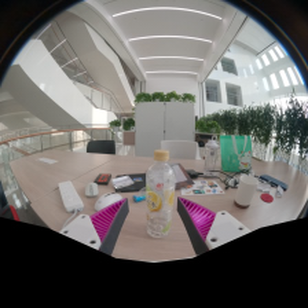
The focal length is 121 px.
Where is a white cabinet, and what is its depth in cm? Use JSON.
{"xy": [165, 127], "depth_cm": 309.7}
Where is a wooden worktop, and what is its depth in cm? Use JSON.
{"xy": [152, 237], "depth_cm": 25.9}
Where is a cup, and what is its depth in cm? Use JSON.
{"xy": [243, 197], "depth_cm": 32.1}
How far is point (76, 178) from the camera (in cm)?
60.2
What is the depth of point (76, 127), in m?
3.596
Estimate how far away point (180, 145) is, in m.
1.173
